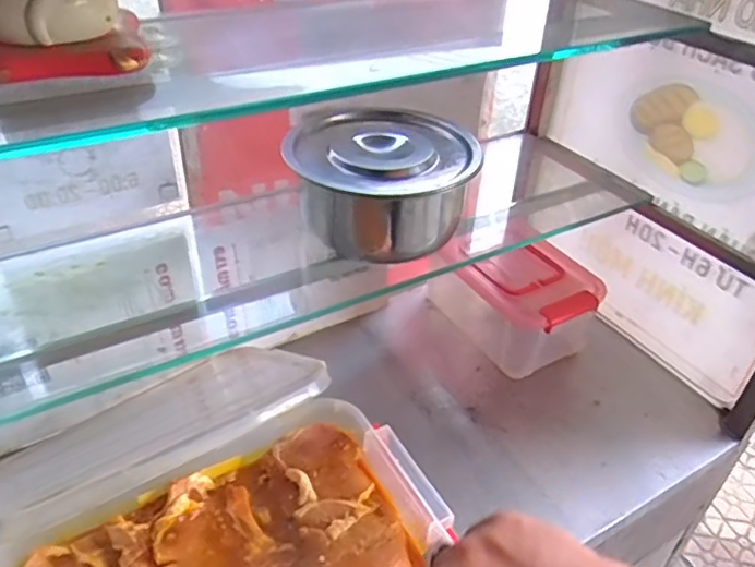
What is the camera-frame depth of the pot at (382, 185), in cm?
74.7
